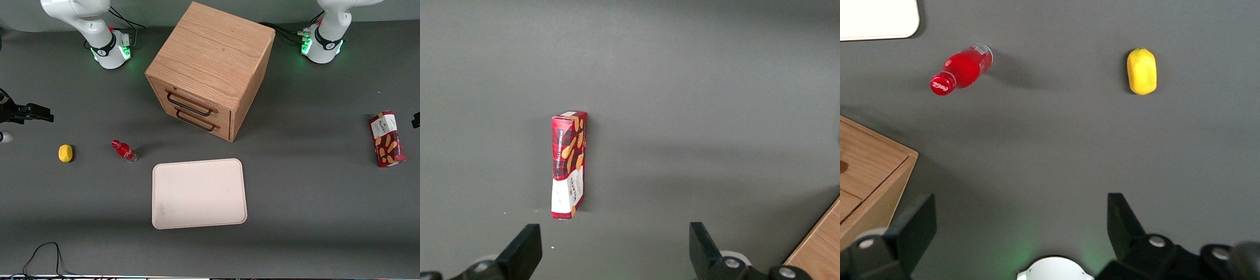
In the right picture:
Q1. how wide the yellow lemon located at <1140, 72> is, in inches?
A1. 1.9

Q2. What length does the yellow lemon located at <1140, 72> have, in inches?
A2. 3.1

Q3. Estimate the camera's range to the yellow lemon located at <1140, 72>. Give it in inches.
A3. 18.9

